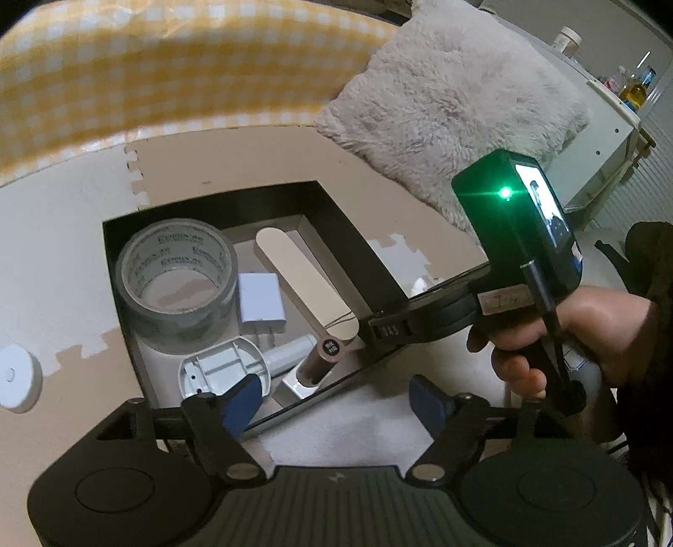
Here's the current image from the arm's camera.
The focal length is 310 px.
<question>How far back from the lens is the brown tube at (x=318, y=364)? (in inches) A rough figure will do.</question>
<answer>7 inches.</answer>
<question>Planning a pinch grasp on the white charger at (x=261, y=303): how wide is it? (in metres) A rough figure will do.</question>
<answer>0.04 metres.</answer>
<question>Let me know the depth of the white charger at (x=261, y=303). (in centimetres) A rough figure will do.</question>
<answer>24 centimetres.</answer>
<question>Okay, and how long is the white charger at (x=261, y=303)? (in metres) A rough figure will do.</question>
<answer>0.05 metres.</answer>
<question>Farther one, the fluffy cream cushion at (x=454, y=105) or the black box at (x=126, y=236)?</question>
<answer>The fluffy cream cushion.</answer>
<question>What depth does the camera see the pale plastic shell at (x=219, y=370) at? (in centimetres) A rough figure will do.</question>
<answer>21 centimetres.</answer>
